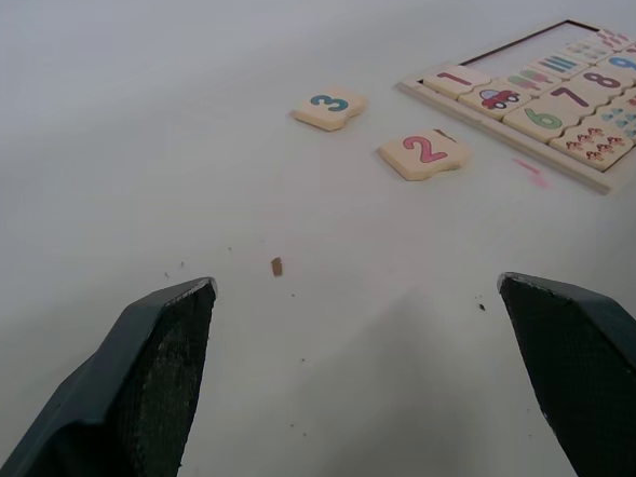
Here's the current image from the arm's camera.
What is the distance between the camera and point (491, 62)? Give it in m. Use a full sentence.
Seen from the camera, point (491, 62) lies at a depth of 0.276 m.
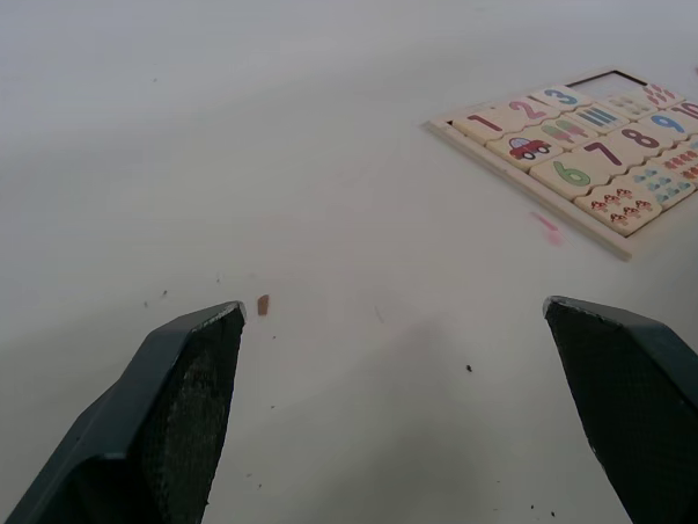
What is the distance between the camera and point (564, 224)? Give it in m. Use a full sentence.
Seen from the camera, point (564, 224) lies at a depth of 0.200 m.
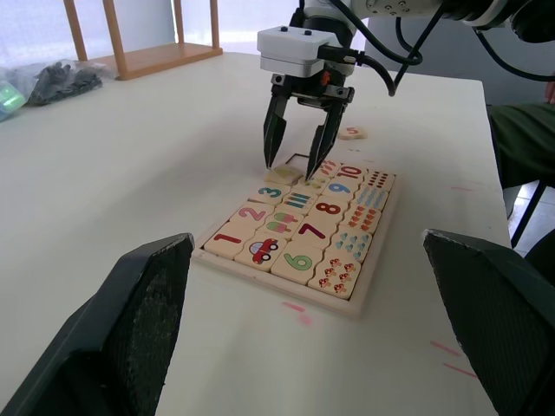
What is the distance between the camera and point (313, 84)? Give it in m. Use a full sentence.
Seen from the camera, point (313, 84) lies at a depth of 0.295 m.
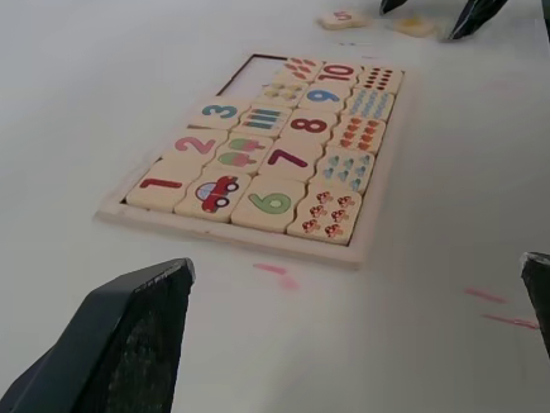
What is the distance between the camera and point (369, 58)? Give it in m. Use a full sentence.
Seen from the camera, point (369, 58) lies at a depth of 0.373 m.
